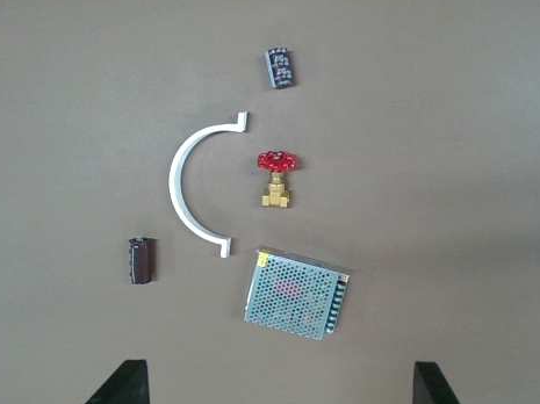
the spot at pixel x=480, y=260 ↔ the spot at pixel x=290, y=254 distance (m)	0.262
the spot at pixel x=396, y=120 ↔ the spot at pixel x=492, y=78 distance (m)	0.135
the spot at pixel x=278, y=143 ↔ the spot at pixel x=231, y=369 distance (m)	0.338
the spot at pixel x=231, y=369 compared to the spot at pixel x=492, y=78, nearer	spot at pixel x=492, y=78
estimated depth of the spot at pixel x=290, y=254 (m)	0.627
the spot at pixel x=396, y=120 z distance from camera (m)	0.591
